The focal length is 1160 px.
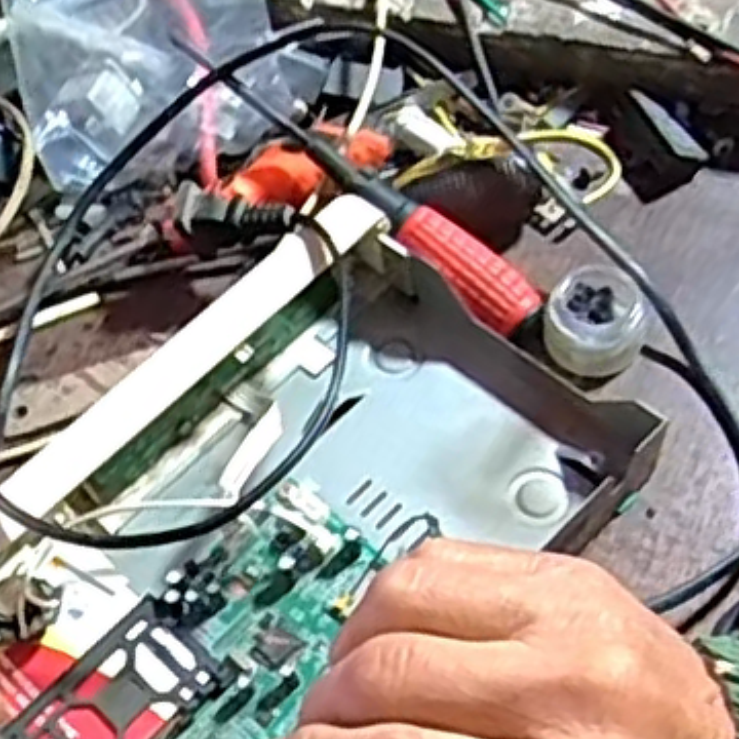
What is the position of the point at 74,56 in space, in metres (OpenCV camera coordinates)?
(-0.122, -0.129, 0.499)

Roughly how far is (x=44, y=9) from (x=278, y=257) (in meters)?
0.174

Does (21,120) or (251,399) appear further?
(21,120)

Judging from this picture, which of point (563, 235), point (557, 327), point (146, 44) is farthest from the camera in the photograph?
point (146, 44)

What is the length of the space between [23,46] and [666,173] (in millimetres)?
267

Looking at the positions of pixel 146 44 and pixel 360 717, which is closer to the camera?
pixel 360 717

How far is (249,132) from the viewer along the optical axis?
0.476 meters

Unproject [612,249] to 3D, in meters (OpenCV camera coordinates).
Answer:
(0.085, -0.041, 0.414)

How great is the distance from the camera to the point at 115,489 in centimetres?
40.0

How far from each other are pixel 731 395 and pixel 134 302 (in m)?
0.226

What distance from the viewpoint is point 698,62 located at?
0.455 meters

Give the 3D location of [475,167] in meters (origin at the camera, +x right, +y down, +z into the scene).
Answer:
(0.038, -0.072, 0.428)

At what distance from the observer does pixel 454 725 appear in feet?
0.851

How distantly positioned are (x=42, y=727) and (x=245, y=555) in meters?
0.083

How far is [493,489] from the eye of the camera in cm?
39.2

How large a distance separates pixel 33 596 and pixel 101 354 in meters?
0.116

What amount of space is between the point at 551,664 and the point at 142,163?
0.290m

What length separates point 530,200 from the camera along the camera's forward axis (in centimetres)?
43.4

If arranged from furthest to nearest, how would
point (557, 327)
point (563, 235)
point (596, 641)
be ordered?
point (563, 235) > point (557, 327) > point (596, 641)

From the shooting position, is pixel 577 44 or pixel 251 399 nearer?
pixel 251 399

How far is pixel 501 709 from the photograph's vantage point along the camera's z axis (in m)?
0.257

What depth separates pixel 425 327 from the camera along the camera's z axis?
43.1 centimetres

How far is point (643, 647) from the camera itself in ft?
0.893
